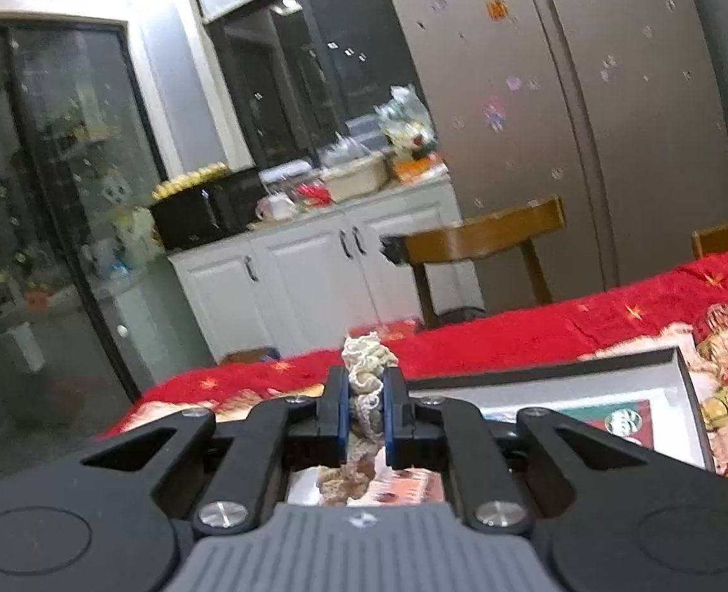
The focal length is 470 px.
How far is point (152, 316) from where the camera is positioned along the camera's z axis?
2144 mm

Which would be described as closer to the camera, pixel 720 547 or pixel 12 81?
pixel 720 547

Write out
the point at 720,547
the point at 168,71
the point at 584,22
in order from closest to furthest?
the point at 720,547 < the point at 584,22 < the point at 168,71

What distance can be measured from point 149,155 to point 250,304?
1024 millimetres

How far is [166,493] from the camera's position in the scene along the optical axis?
0.065 meters

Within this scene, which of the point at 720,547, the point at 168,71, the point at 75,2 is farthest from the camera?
the point at 168,71

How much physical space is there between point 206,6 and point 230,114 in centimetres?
61.8

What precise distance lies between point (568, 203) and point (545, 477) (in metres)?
1.371

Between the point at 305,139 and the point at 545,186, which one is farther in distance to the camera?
the point at 305,139

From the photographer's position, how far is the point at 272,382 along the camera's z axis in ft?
2.054

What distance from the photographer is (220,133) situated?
2.242 m

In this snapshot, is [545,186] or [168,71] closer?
[545,186]

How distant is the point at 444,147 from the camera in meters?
1.314

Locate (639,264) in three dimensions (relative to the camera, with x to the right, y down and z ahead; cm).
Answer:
(85.0, -8.5, 128.7)

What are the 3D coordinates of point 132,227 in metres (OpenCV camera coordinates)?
(-1.128, -0.319, 2.100)

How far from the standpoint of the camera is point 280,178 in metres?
2.147

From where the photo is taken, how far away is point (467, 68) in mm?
1207

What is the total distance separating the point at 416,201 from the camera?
5.771ft

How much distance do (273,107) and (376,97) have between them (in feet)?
1.811

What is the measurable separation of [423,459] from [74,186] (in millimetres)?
2165

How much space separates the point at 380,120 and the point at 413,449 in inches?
78.25

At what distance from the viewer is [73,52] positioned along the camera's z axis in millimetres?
1754

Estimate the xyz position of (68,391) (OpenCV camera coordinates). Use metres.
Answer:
(-1.172, 0.400, 1.604)
